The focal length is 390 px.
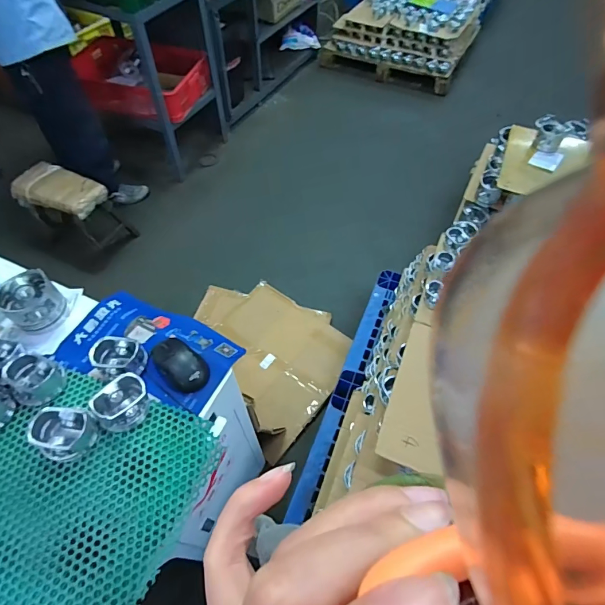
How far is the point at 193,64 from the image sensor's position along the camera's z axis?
171.2 cm

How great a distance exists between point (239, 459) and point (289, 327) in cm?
65.5

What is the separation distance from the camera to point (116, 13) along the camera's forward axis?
1.53 metres

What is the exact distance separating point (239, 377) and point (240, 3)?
5.717ft

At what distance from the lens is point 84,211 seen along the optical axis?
4.565 ft

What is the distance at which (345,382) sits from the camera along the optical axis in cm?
124.3

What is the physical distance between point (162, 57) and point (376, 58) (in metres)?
1.48

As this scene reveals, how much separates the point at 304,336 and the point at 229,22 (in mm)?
1537

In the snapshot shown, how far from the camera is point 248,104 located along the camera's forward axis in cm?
221.2

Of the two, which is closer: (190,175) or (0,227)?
(0,227)

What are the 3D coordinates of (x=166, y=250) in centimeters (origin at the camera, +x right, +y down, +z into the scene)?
(-62.2, -23.7, 178.0)

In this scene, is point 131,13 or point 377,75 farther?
point 377,75

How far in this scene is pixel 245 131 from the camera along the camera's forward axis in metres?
2.27

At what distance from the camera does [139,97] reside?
5.465 ft

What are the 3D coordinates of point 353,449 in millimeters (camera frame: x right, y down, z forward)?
(126, 358, 953)

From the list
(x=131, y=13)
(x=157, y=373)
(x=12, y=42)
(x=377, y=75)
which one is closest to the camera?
(x=157, y=373)

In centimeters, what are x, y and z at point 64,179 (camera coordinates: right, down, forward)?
(-88.8, -45.6, 145.1)

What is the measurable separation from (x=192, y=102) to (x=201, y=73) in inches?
5.55

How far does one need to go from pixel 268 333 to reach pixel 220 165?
1.21m

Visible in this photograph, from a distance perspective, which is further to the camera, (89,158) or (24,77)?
(89,158)

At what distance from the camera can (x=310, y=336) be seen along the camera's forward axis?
4.757ft

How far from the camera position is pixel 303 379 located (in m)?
1.37

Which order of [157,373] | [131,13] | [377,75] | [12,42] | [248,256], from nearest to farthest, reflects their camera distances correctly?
1. [157,373]
2. [12,42]
3. [131,13]
4. [248,256]
5. [377,75]
